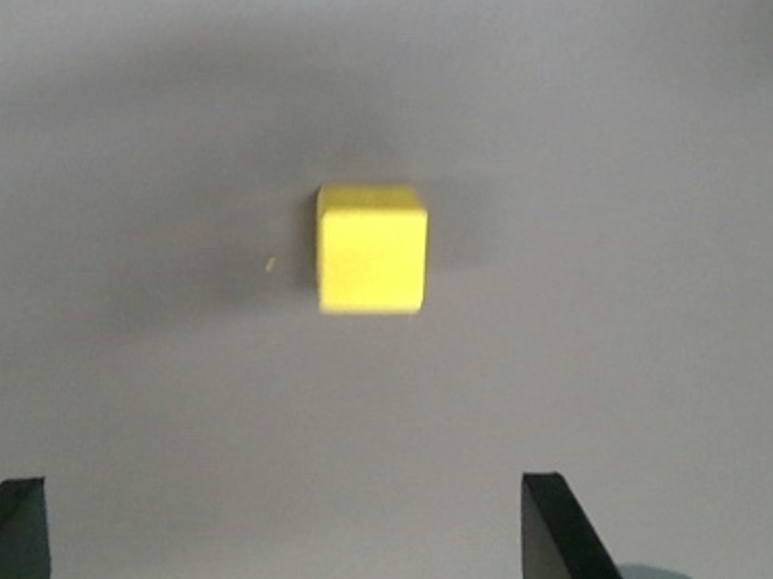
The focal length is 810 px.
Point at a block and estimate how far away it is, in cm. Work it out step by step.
Position in the image: (373, 248)
Edge pixels: (371, 186), (371, 313)
Apparent span = 313 - 186 = 127 px
Physical span ~ 6.5 cm
Distance = focal length * physical span / apparent span = 810 * 6.5 / 127 = 41.5 cm
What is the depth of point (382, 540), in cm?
48.6
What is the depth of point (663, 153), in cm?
43.2
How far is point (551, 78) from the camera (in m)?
0.418
